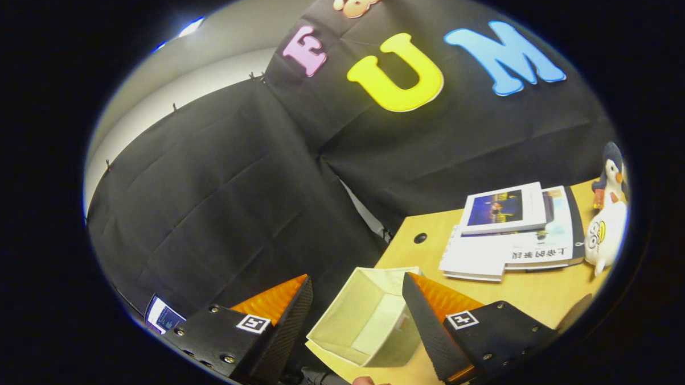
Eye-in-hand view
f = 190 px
Question: Need the camera-distance difference: point (199, 162) minus the cream fabric storage box located at (368, 324). A rough figure will do. Tell me briefly.
Answer: About 36 cm.

Question: Need the camera-distance difference: point (361, 124) minus point (432, 276). A rough figure will do. Tell me briefly.
Answer: About 34 cm.

Question: Need the camera-distance difference: point (444, 244) minus point (460, 262). A rough figure will do. Tell me briefly.
Answer: About 18 cm.

Question: Give me the direct distance from point (464, 283) to the cream fabric storage box located at (368, 324). A rough figure will do. Answer in a sentence.
Answer: I'd say 29 cm.

Question: From this vantage point, how far off is point (464, 283)? A rough figure will do. Answer in a sentence.
Answer: It's about 34 cm away.

Question: Depth estimate for point (510, 200), please. A rough figure will do. Answer in a sentence.
Answer: It's roughly 34 cm from the lens.

